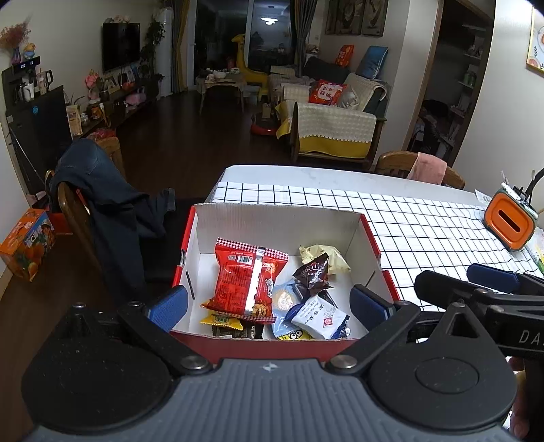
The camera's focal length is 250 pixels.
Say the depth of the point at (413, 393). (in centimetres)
around 4.2 centimetres
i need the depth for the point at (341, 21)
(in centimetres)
around 265.7 centimetres
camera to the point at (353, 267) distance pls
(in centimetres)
around 42.7 centimetres
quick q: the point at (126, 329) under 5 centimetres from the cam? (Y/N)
N
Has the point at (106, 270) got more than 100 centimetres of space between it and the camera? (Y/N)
N
